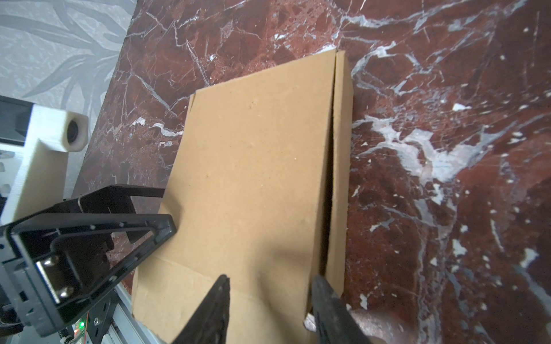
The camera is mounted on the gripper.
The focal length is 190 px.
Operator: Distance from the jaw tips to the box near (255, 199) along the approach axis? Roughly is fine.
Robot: 4 cm.
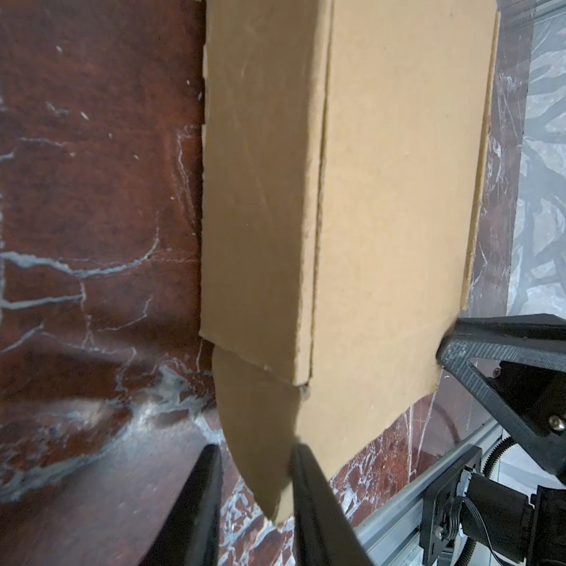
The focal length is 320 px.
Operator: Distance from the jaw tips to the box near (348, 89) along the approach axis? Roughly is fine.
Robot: 4 cm.
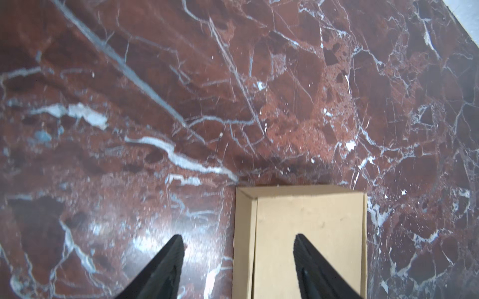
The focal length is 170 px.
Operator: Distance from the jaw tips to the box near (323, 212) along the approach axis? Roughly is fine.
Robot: 7 cm.
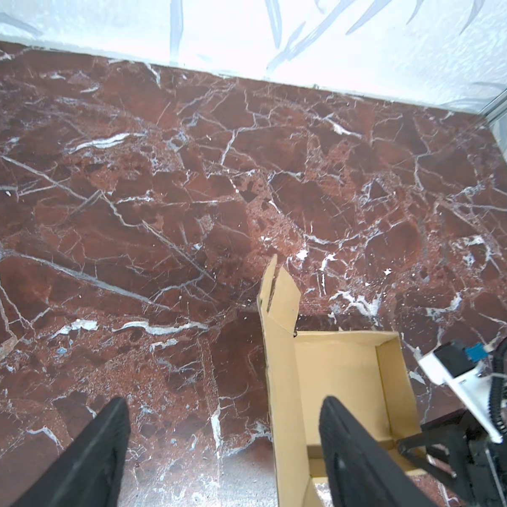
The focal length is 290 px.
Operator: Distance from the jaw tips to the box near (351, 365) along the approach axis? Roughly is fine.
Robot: 24 cm.
